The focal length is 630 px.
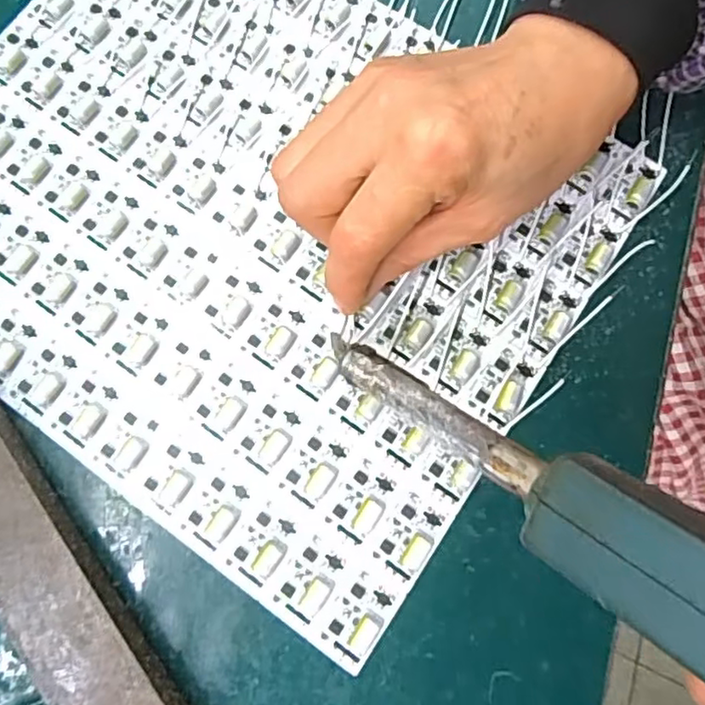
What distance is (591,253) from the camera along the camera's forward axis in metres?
0.266

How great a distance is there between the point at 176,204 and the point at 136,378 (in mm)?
76

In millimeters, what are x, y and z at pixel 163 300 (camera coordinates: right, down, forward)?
(-80, -23, 261)

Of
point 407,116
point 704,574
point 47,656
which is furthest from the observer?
point 47,656

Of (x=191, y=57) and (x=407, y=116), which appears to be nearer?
(x=407, y=116)

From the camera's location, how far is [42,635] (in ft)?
0.765

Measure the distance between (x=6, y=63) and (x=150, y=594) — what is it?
24.2 cm

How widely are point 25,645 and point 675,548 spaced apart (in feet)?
0.706

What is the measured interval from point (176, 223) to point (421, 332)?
11.5 centimetres

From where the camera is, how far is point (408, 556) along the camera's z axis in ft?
0.831

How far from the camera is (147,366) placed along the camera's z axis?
0.847 feet

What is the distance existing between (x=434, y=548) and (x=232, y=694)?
9.2 centimetres

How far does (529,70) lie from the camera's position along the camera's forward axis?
0.203 meters

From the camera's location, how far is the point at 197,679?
249mm

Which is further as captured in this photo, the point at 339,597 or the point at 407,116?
the point at 339,597

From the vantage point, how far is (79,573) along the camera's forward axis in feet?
0.775

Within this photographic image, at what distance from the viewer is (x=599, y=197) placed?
0.271 metres

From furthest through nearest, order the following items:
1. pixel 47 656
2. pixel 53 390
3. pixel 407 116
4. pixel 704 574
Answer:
pixel 53 390 → pixel 47 656 → pixel 407 116 → pixel 704 574

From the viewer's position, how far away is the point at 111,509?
0.833 feet

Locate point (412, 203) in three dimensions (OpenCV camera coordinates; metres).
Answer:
(0.019, -0.048, 0.195)

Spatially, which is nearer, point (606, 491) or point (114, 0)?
point (606, 491)

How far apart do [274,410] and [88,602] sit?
0.095m

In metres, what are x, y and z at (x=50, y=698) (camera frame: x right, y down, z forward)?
(-0.107, 0.120, 0.232)
